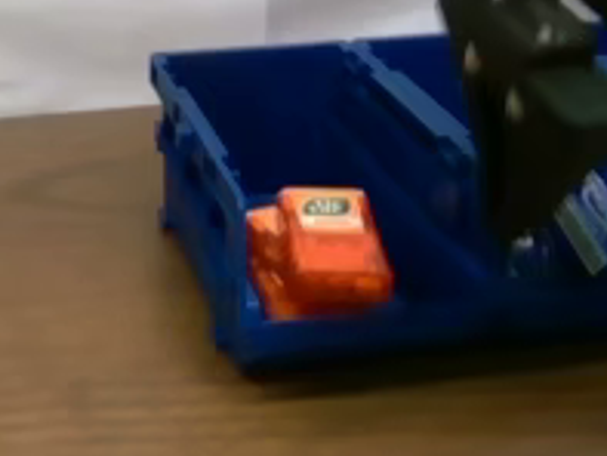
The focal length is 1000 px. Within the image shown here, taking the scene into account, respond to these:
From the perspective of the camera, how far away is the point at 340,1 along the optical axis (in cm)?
63.1

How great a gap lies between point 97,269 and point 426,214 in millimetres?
149

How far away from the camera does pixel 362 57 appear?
47.9 centimetres

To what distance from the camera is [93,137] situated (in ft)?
1.927

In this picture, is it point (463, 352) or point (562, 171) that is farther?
point (463, 352)

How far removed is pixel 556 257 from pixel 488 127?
0.476 feet

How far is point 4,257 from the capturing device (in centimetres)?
46.5

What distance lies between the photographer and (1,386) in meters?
0.382

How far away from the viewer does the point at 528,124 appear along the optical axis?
27.1cm

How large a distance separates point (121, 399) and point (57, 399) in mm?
25

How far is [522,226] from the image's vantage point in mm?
304

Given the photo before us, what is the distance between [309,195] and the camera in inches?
16.78

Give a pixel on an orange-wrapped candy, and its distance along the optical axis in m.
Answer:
(321, 254), 0.401 m

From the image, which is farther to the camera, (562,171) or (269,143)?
(269,143)

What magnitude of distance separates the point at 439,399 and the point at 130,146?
10.03 inches

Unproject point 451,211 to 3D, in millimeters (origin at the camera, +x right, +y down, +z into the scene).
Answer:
(54, -6, 414)

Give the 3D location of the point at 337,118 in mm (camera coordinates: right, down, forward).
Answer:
(14, -52, 499)
